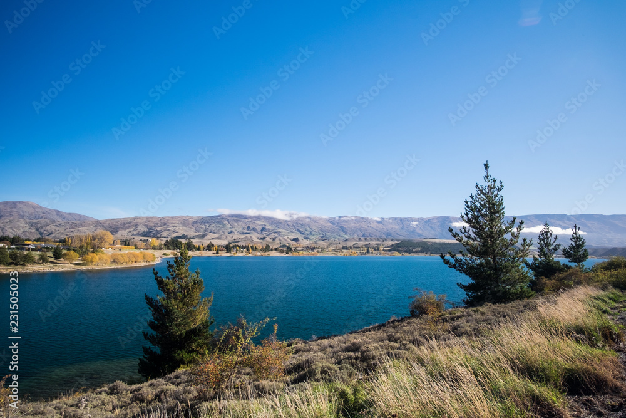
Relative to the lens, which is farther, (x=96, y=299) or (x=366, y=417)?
(x=96, y=299)

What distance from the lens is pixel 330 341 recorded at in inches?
725

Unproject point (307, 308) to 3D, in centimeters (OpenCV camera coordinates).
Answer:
(-73, 1367, 3931)

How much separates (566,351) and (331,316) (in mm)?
31575

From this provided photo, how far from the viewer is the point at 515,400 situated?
4.13 meters

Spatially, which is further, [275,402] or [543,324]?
[543,324]

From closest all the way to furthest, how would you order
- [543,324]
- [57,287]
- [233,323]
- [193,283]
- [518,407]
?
[518,407] < [543,324] < [193,283] < [233,323] < [57,287]

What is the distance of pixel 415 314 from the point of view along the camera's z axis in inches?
1080

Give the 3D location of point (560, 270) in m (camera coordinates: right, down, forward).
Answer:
(27.53, 6.82, 31.83)

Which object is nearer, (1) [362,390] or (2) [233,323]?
(1) [362,390]

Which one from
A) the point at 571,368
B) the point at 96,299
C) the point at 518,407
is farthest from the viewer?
the point at 96,299

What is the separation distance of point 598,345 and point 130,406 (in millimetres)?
13295

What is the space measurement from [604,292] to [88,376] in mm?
30956

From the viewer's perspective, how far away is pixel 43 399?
621 inches

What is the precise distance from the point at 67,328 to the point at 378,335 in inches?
1380

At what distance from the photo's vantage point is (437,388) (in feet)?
14.0

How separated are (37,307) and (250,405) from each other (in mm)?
53547

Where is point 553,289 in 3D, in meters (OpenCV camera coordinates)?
(19.03, 6.38, 22.62)

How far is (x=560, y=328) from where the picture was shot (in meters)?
7.32

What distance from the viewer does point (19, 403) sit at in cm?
1241

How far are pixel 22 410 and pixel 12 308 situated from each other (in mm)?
42800

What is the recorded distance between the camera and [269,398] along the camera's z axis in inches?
257

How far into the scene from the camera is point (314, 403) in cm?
464
